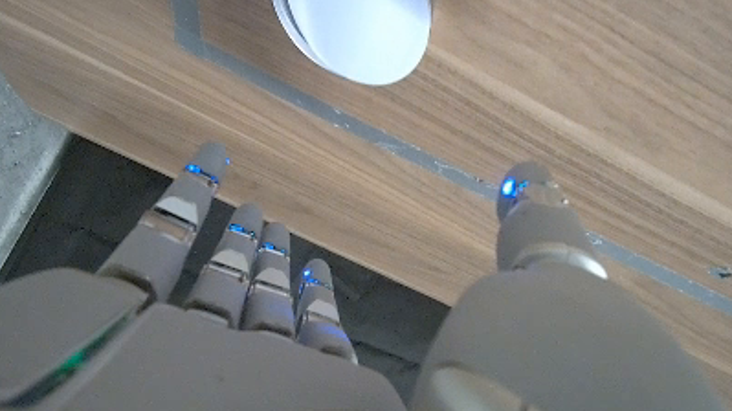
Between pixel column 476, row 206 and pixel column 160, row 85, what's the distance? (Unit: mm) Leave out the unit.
280
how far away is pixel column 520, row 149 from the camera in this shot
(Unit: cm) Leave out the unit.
27.2
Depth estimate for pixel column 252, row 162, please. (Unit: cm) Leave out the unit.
39.9
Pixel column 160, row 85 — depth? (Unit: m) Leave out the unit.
0.342
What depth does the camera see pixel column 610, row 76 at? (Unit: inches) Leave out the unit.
8.3
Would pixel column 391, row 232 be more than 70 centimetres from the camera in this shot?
no
